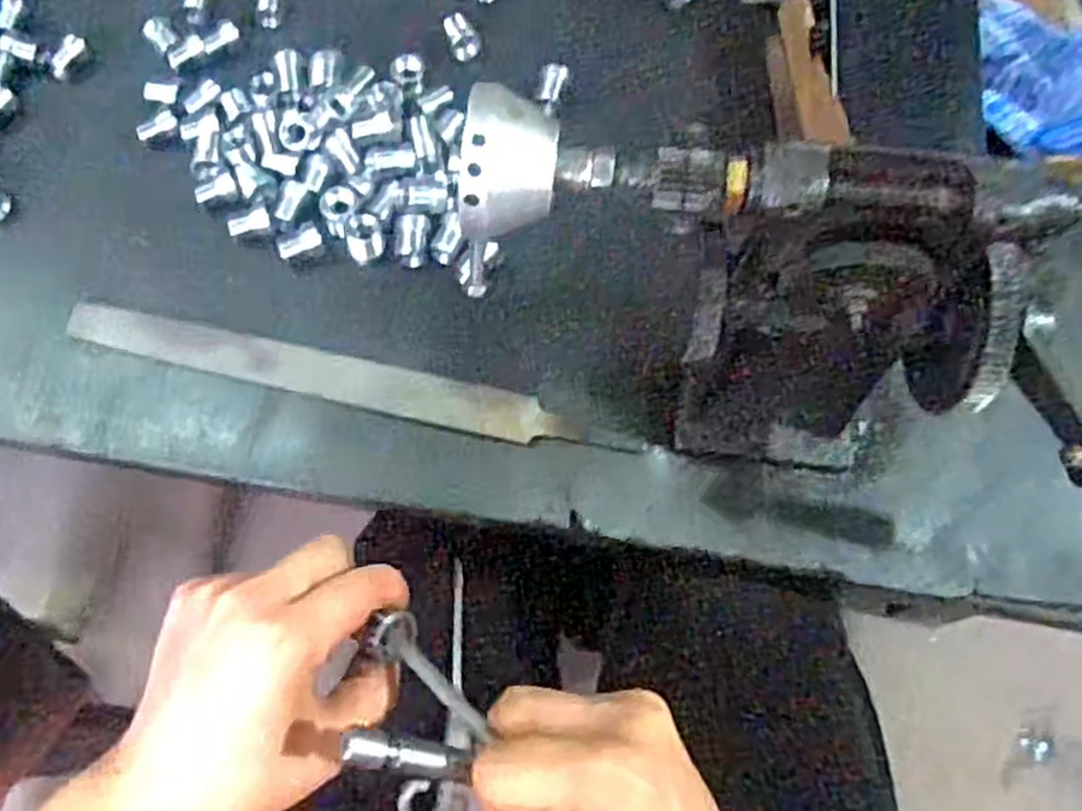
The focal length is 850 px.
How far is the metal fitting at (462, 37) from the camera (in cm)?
52.7
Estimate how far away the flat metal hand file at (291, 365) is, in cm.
43.1
